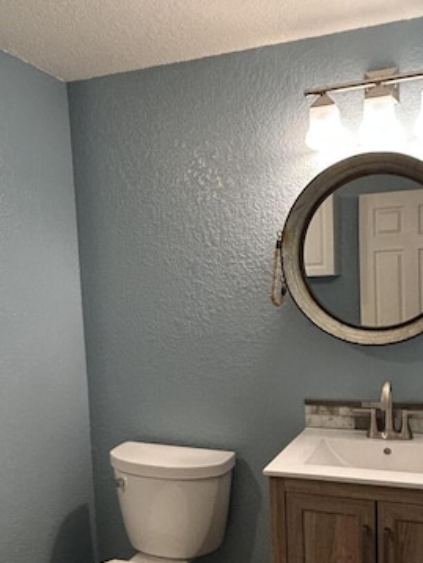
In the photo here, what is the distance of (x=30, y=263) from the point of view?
6.97 ft

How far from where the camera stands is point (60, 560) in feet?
6.93

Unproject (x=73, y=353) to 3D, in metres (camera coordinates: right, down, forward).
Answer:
(-0.55, 0.31, 2.30)

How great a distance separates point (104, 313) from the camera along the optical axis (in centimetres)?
233

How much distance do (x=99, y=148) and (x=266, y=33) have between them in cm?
80

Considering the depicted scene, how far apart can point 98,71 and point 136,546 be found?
183 centimetres

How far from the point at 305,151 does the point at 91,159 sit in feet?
2.94

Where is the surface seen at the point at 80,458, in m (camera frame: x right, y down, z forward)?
(-0.53, 0.75, 2.27)

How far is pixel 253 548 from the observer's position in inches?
79.5

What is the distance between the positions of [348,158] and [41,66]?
4.01ft

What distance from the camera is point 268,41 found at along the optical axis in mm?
2020

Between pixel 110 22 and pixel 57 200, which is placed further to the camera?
pixel 57 200

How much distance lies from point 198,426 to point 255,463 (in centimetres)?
27

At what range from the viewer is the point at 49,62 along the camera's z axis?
87.0 inches

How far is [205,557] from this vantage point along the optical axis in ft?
6.91

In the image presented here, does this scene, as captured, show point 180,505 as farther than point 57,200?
No

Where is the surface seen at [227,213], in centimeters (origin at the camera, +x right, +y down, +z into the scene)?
(7, -24, 209)

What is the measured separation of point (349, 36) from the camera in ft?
6.32

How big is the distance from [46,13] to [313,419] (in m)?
1.59

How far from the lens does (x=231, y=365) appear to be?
2080mm
